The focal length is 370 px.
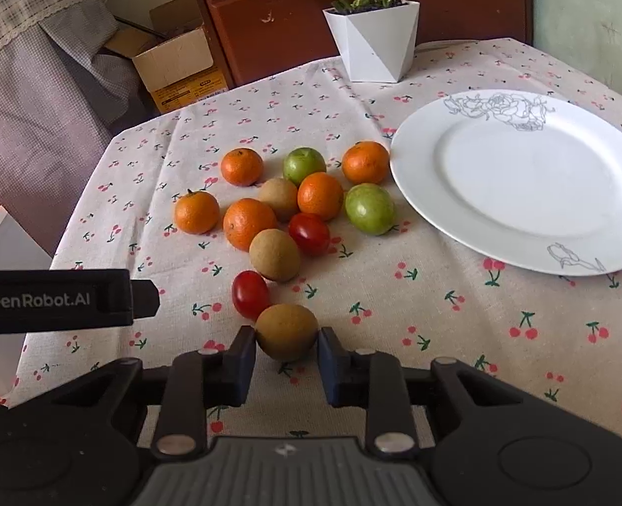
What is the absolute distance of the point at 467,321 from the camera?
16.3 cm

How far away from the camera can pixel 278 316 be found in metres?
0.137

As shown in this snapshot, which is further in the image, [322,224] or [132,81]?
[132,81]

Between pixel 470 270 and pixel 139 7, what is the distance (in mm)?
838

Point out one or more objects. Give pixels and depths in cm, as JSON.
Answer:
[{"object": "red cherry tomato", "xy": [250, 293], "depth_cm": 18.2}, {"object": "white potted plant", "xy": [377, 41], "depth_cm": 32.1}, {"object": "tan round fruit", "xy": [287, 330], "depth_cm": 13.4}, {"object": "white plate", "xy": [529, 178], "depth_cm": 21.0}]

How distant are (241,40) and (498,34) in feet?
1.154

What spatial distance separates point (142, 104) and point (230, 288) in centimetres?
48.8

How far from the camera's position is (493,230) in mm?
182

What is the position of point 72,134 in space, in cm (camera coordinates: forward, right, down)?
(44.6, -35.0, -17.7)

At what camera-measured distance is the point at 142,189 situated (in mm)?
300

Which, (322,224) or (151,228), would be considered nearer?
(322,224)

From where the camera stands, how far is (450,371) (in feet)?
0.274

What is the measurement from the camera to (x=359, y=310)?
181mm

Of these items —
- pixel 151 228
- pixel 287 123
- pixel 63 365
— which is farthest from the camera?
pixel 287 123

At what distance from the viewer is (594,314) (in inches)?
5.76

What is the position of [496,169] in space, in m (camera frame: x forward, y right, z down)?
(0.223, 0.125, -0.055)

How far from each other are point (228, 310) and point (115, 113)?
0.472 m

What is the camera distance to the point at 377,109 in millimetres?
312
